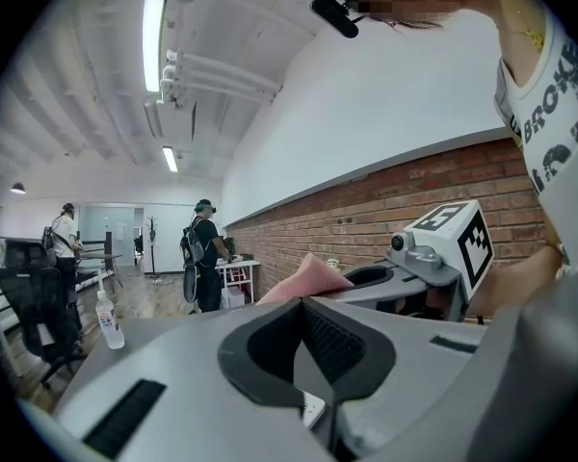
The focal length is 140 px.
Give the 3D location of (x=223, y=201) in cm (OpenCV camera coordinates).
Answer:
(-195.3, -86.9, 414.6)

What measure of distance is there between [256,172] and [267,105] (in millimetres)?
957

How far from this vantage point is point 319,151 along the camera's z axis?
0.846 meters

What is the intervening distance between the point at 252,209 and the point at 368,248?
153.0 cm

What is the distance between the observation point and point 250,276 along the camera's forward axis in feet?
6.595

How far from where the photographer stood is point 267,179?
59.96 inches

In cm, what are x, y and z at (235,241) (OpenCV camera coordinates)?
(-128.8, 24.7, 342.3)

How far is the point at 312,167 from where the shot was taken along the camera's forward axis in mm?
908

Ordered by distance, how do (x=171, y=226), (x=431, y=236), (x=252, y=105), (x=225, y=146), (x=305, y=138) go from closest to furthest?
1. (x=431, y=236)
2. (x=305, y=138)
3. (x=252, y=105)
4. (x=225, y=146)
5. (x=171, y=226)

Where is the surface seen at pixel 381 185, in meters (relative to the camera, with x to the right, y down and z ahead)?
(0.472, -0.233, 0.639)

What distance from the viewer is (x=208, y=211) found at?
178.8cm

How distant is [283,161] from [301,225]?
0.604 meters

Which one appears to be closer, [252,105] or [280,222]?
[280,222]

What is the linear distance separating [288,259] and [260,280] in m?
0.888

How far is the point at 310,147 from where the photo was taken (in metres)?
0.916

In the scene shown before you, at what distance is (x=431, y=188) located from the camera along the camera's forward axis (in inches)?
17.50

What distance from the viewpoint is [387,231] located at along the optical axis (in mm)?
630

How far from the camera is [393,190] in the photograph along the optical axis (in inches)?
23.30

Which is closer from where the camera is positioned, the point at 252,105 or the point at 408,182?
the point at 408,182

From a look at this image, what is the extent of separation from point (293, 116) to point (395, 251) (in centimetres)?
142.6

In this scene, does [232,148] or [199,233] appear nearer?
[199,233]

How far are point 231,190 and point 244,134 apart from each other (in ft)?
4.091

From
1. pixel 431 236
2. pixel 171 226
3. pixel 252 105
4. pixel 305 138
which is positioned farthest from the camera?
pixel 171 226
